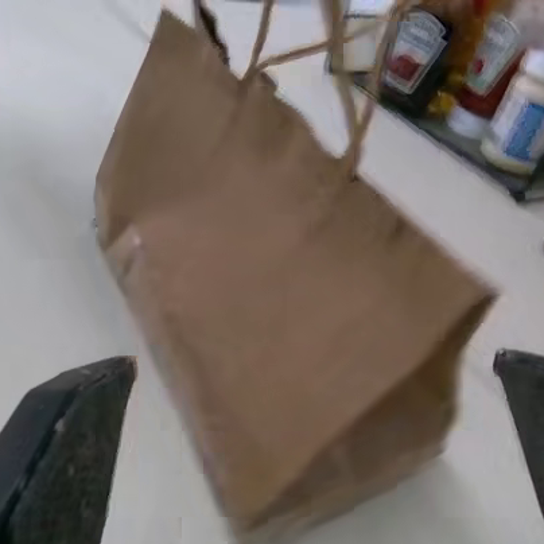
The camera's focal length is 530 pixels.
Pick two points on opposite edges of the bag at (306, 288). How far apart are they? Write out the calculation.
True size ≈ 20.7 cm
Edges: (186, 24), (395, 484)
Size in the image = √((395 − 186)² + (484 − 24)²) = 505 px
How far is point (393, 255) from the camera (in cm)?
15.1
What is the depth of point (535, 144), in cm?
48.2
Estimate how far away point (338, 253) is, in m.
0.165
